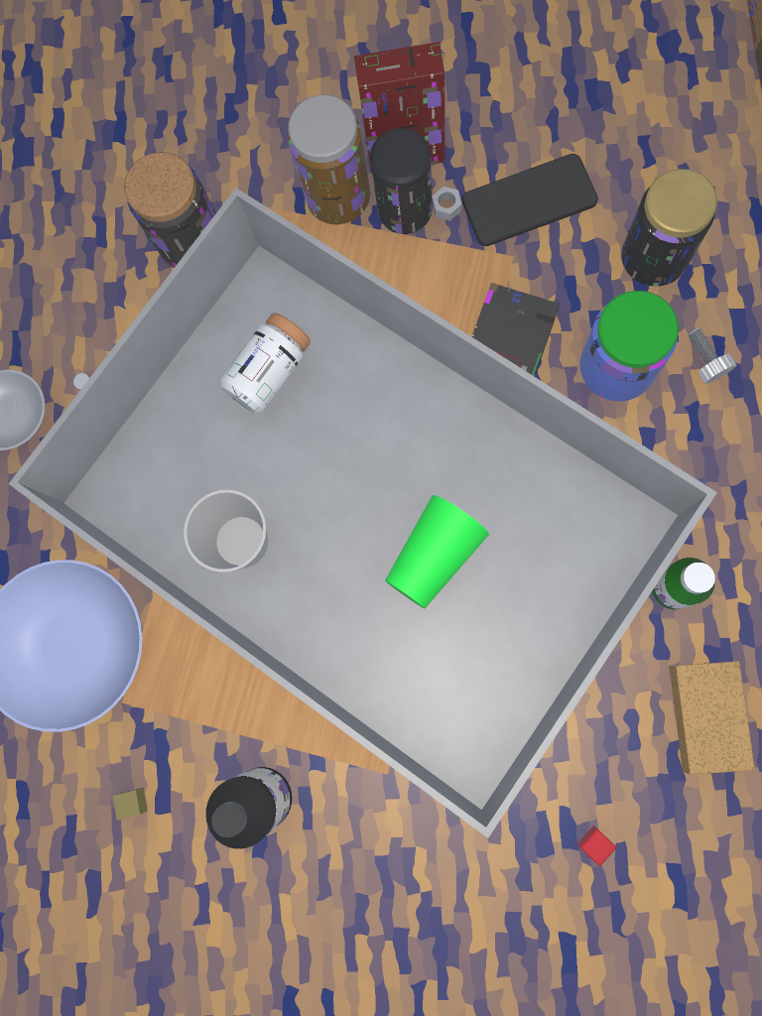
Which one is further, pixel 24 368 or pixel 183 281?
pixel 24 368

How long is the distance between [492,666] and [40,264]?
2.404 ft

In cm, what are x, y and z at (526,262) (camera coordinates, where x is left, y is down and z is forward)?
(-17.2, -29.1, 108.2)

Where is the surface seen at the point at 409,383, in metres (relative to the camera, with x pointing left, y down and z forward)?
(-0.033, -0.145, 1.062)

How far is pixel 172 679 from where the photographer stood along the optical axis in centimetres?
102.2

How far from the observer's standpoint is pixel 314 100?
3.200 feet

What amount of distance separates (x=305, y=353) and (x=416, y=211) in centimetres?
20.7

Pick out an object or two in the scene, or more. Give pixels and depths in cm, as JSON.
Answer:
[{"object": "nut", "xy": [443, 195], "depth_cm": 109.5}, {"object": "can", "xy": [402, 180], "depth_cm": 98.2}]

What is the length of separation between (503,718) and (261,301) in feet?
1.84

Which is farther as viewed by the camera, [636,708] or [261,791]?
[636,708]

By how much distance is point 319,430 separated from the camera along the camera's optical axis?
1.06m

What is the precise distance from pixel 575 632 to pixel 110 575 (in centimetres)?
51.3

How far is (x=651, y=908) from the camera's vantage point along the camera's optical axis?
3.095ft

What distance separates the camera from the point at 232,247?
105.3 centimetres

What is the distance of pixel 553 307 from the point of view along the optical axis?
3.439ft

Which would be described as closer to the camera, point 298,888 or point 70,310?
point 298,888

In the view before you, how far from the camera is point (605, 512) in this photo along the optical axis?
40.09 inches

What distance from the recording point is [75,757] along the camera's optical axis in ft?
3.33
